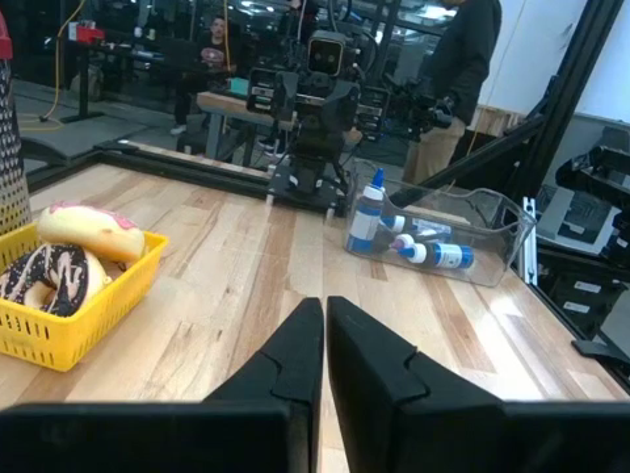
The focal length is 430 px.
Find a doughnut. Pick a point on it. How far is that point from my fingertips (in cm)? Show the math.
Where the fingertips would meet: pixel (328, 315), depth: about 11.0 cm
Doughnut: pixel (83, 225), depth: about 32.2 cm
Forward = object depth - fingertip depth = 32.2 - 11.0 = 21.2 cm
Right of the fingertips: about -16.7 cm
Down from the fingertips: about -3.1 cm
Distance = sqrt(forward^2 + right^2 + down^2) = sqrt(21.2^2 + (-16.7)^2 + (-3.1)^2) = 27.2 cm
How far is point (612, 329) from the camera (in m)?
2.61
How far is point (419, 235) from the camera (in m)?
0.61
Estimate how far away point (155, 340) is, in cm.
35.9
